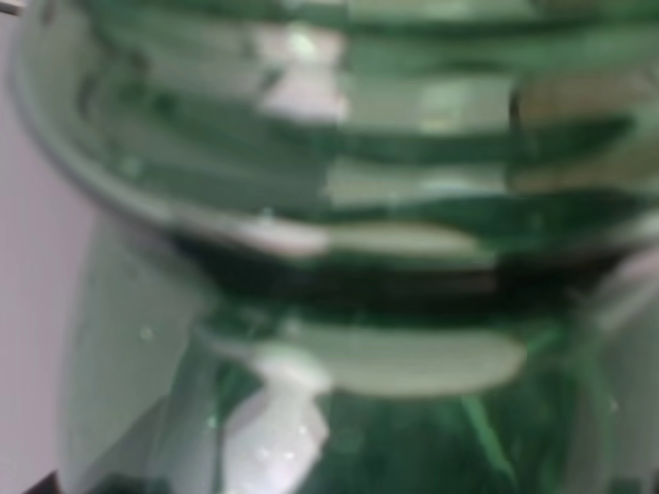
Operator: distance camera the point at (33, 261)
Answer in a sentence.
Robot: The range from the camera to the point at (33, 261) is 10.6 in.
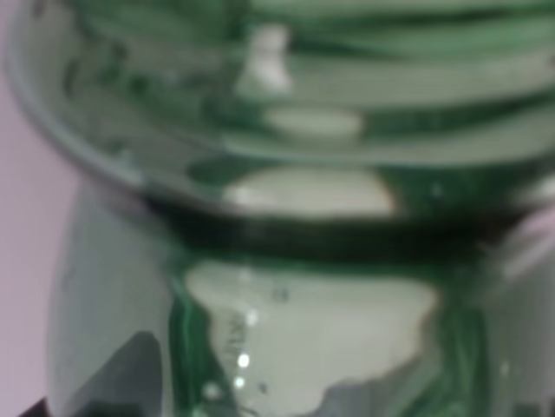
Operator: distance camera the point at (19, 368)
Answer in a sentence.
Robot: The range from the camera to the point at (19, 368) is 10.4 in.
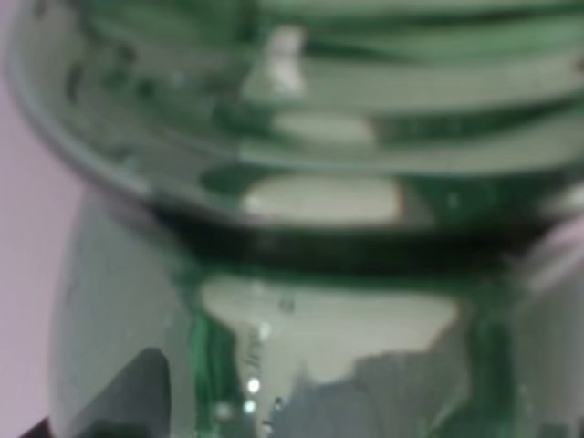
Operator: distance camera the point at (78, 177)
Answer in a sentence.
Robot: The range from the camera to the point at (78, 177) is 10.6 in.
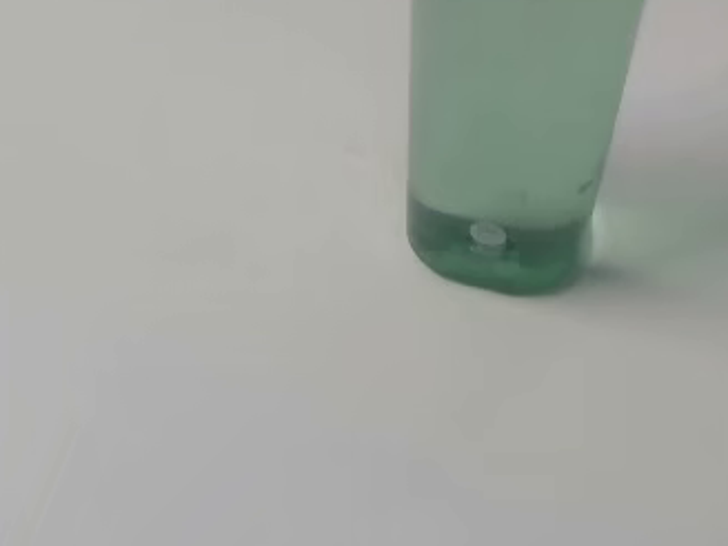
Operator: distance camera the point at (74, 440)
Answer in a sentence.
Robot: The range from the camera to the point at (74, 440) is 16.8 in.
